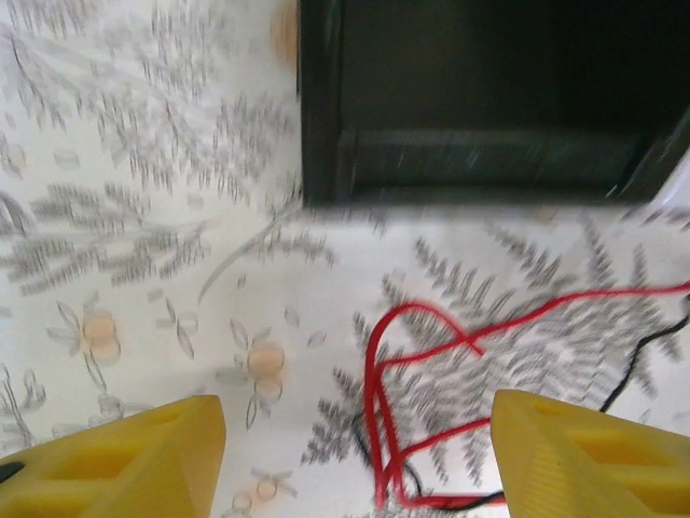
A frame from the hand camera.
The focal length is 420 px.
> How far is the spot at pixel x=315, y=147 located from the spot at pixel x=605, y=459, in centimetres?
It comes to 9.6 cm.
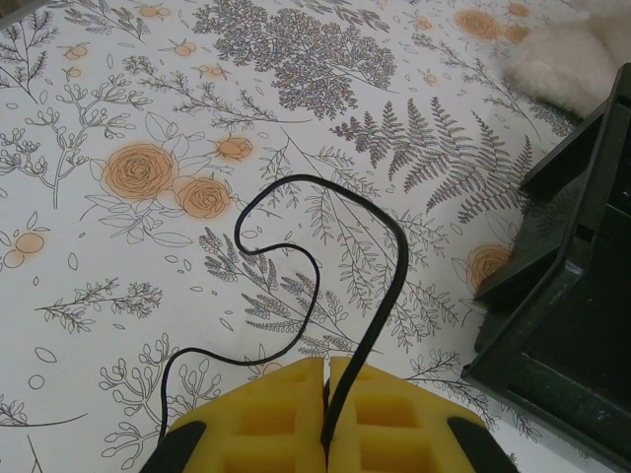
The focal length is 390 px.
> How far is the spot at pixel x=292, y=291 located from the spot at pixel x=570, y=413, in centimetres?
It comes to 13.3 cm.
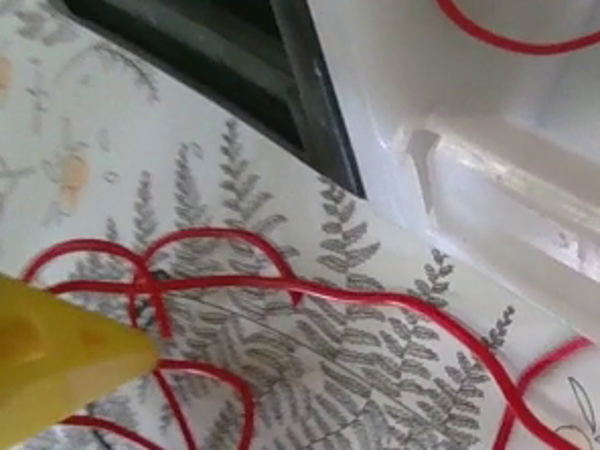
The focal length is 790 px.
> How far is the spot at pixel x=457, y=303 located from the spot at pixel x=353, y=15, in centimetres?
It comes to 8.3 cm.
